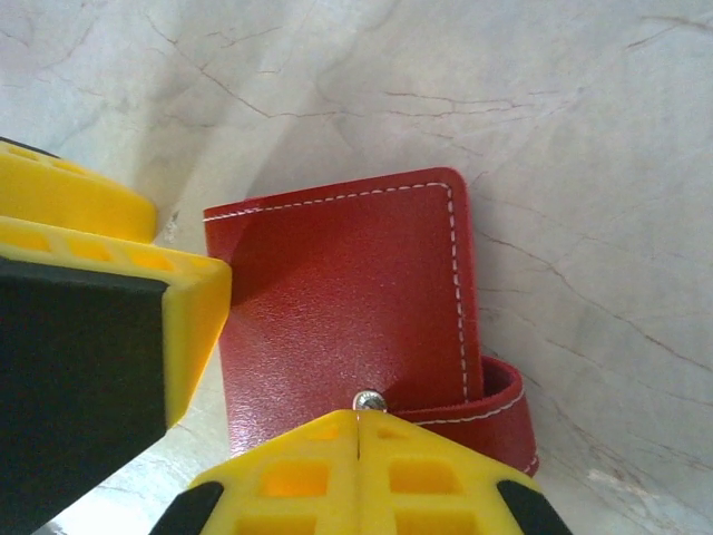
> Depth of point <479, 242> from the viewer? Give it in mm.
103 millimetres
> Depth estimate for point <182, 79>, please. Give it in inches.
5.5 inches
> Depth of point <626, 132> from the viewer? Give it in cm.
8.7 centimetres
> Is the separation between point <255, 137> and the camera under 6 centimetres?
no
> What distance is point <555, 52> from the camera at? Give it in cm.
9.1 centimetres
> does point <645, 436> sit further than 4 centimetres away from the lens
yes
